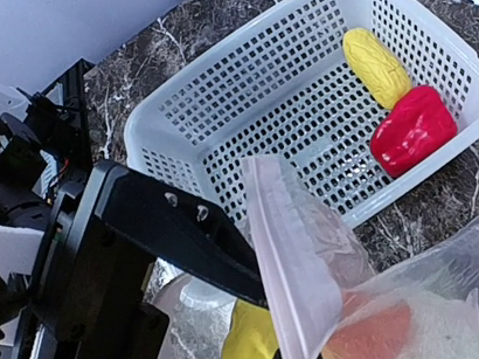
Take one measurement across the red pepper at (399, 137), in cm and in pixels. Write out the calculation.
Real size ≈ 8.5 cm
Endpoints: (375, 156), (444, 104)
Size in the image = √((444 - 375)² + (156 - 104)²) = 86 px
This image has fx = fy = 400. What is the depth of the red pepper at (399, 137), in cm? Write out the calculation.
Depth = focal length × real size / size in the image = 400 × 8.5 / 86 = 39.5 cm
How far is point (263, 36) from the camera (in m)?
0.453
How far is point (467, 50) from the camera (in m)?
0.338
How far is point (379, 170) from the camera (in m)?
0.434
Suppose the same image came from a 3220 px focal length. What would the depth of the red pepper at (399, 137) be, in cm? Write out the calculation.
Depth = focal length × real size / size in the image = 3220 × 8.5 / 86 = 318.3 cm
